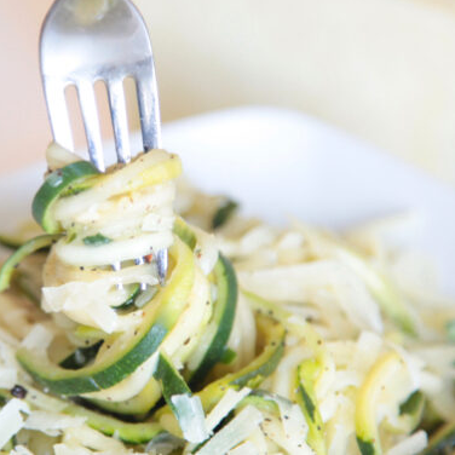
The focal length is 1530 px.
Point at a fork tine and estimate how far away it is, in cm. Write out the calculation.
Pixel: (150, 133)
Opposite edges: (145, 61), (162, 283)
Span in pixels = sqrt((162 - 145)^2 + (283 - 61)^2) = 223 px
Actual span ≈ 5.1 cm
Depth = focal length * actual span / span in pixels = 1530 * 5.1 / 223 = 35.0 cm
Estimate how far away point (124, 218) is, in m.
0.335
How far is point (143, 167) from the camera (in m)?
0.334
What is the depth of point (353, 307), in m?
0.384
